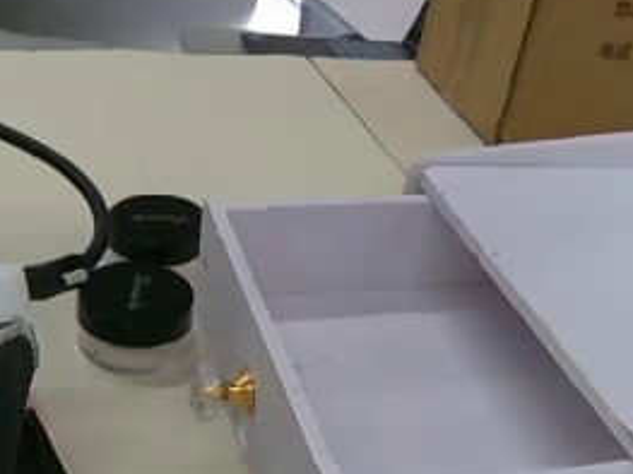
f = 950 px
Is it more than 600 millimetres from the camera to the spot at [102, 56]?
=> yes
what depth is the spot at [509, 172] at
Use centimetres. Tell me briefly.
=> The estimated depth of the spot at [509, 172] from the camera is 35.4 centimetres.
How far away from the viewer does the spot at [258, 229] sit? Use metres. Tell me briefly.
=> The spot at [258, 229] has a depth from the camera of 0.319 metres.
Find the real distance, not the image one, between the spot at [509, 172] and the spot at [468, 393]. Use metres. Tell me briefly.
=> The spot at [509, 172] and the spot at [468, 393] sit about 0.089 metres from each other.
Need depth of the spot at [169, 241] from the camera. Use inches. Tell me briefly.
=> The range from the camera to the spot at [169, 241] is 17.5 inches.
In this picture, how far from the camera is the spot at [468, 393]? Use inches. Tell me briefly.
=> Seen from the camera, the spot at [468, 393] lies at a depth of 12.2 inches.
